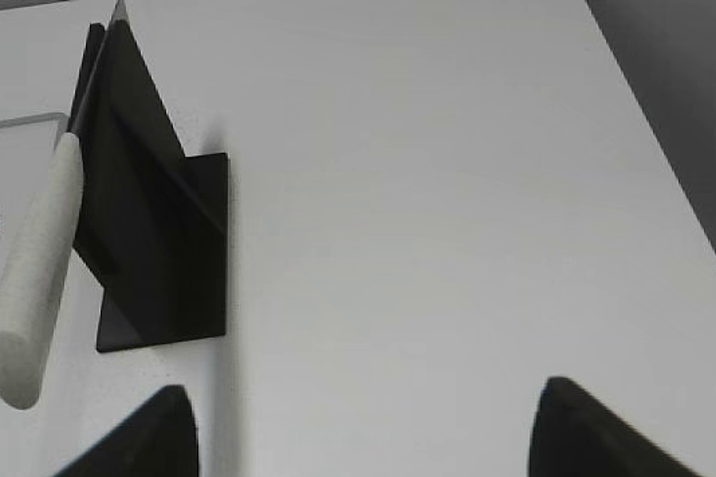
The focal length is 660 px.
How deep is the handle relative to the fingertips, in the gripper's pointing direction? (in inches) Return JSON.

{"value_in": 4.6}

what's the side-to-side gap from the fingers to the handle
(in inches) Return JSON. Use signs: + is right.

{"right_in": -4.8}

